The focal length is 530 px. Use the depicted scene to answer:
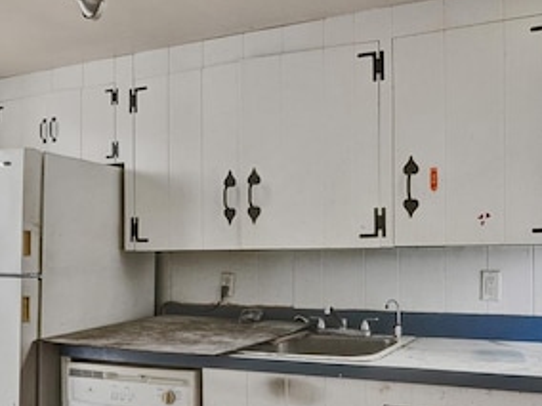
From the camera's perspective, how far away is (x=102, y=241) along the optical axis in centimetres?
273

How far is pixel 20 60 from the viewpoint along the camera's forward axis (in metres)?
3.08

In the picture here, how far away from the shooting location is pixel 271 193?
2444 mm

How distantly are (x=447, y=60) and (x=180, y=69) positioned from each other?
132 cm

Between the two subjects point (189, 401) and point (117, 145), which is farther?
point (117, 145)

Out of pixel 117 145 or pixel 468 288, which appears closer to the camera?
pixel 468 288

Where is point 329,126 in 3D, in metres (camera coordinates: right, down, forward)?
(0.27, -0.32, 2.33)

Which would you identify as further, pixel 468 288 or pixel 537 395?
pixel 468 288

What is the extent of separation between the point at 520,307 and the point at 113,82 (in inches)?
90.8

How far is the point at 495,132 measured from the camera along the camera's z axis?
198 cm

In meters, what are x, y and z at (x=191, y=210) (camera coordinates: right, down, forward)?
(-0.36, 0.05, 2.66)

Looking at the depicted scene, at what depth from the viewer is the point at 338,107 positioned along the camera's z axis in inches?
90.9

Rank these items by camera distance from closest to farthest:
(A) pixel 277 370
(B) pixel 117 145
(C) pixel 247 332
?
(A) pixel 277 370 < (C) pixel 247 332 < (B) pixel 117 145

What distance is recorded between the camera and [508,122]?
6.43 ft

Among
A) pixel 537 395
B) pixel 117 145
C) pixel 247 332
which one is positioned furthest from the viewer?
pixel 117 145

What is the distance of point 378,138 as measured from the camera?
221 centimetres

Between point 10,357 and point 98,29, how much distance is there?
4.87ft

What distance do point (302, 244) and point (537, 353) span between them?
107 centimetres

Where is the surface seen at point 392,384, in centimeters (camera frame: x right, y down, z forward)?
(42, 62, 173)

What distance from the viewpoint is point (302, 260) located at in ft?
8.75

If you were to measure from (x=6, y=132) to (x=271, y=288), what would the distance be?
5.93ft

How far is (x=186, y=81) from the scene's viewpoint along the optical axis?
2.74 m

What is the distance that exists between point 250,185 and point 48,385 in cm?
122
